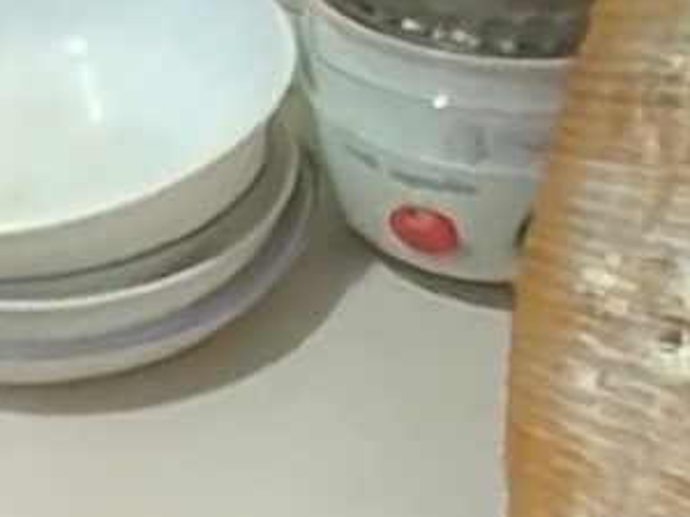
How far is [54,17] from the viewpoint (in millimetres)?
675

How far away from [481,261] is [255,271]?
84mm

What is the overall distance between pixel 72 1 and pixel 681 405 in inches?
13.45

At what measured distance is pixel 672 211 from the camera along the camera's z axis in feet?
1.50

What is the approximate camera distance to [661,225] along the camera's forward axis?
459mm

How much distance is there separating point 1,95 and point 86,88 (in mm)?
37

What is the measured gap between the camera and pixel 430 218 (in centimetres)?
60.5

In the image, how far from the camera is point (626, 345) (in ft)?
1.50

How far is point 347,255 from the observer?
0.66 m

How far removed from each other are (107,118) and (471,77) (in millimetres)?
173

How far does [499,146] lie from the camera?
1.873 ft

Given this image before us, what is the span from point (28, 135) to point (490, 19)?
206 mm

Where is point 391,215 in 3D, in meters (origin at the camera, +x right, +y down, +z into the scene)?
(0.017, -0.016, 0.614)

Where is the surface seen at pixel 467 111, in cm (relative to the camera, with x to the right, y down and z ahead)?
(4.2, -5.0, 57.0)

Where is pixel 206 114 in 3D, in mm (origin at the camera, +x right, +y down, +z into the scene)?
(-54, -56, 639)

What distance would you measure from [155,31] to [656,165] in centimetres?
26.0

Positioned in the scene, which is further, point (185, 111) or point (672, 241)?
point (185, 111)

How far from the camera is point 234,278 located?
603 mm

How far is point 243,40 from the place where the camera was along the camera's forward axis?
64.1 centimetres
